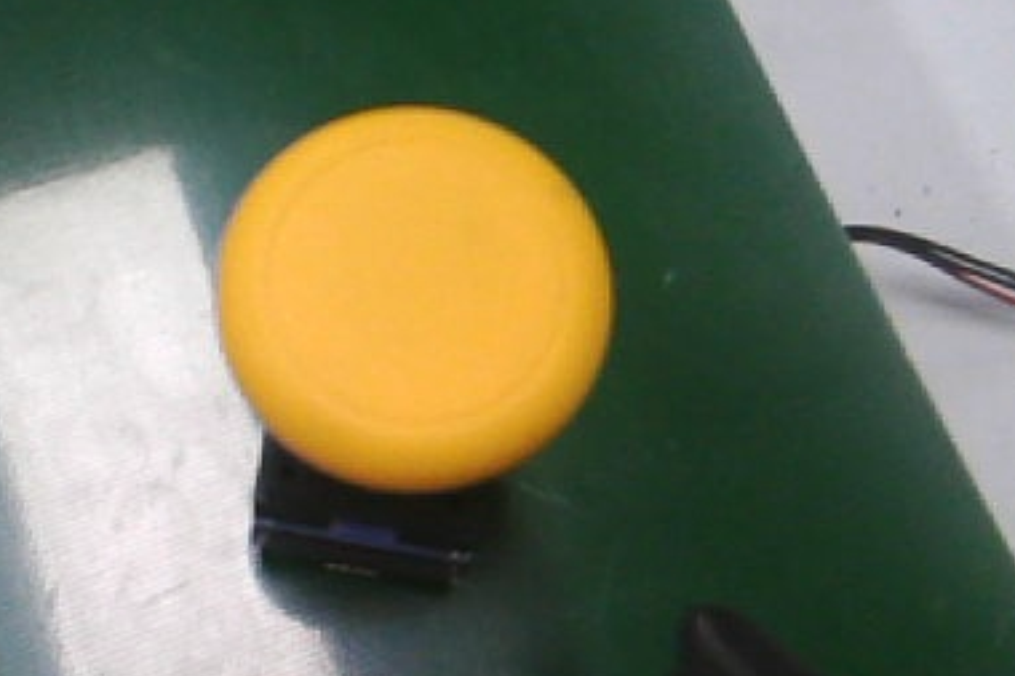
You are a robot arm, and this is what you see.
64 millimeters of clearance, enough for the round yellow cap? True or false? True
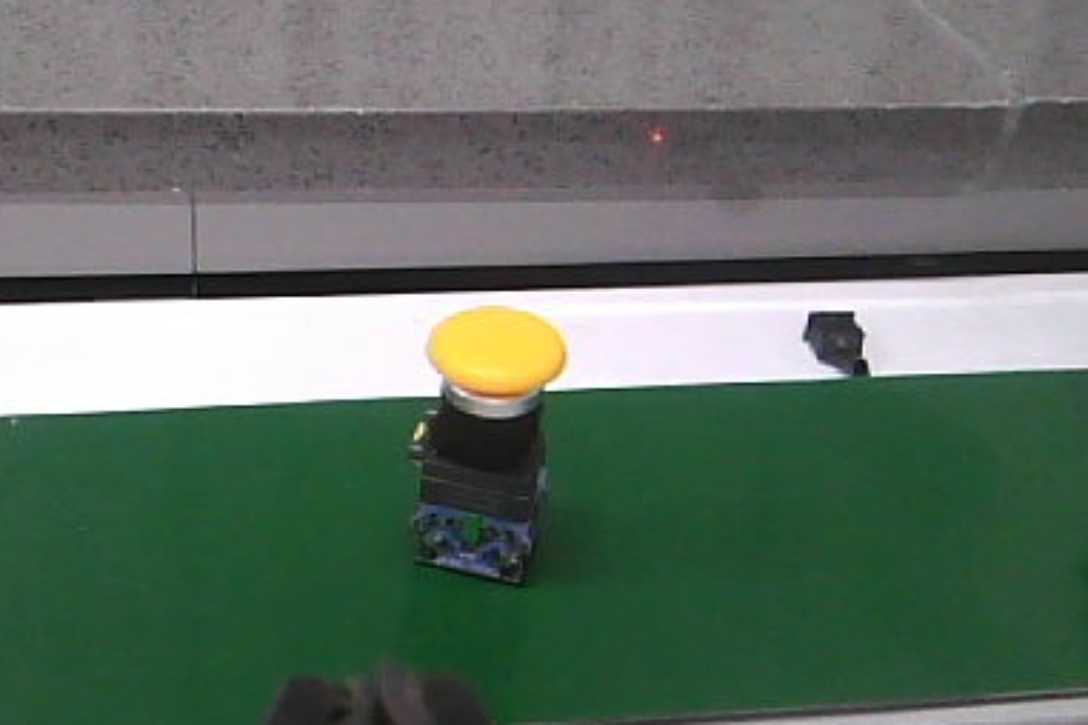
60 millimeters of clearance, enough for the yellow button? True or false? True
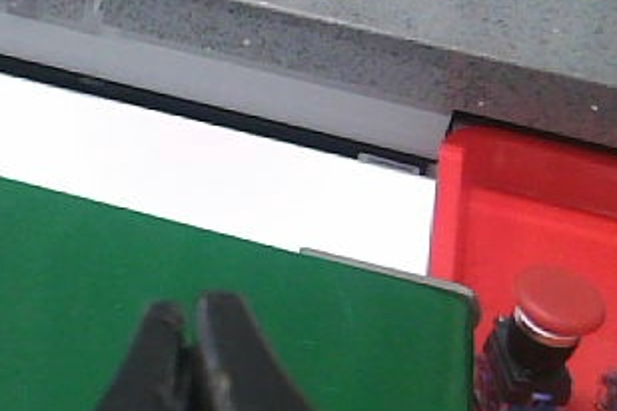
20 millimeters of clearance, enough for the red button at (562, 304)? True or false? False
